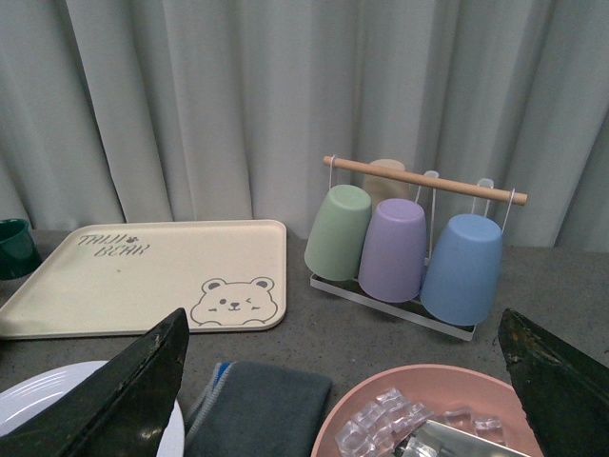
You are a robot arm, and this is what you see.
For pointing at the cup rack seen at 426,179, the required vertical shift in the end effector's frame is down.
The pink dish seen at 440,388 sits 27 centimetres from the gripper's fingertips.
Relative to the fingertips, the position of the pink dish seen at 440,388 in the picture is lower.
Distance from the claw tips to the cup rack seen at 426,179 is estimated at 40 centimetres.
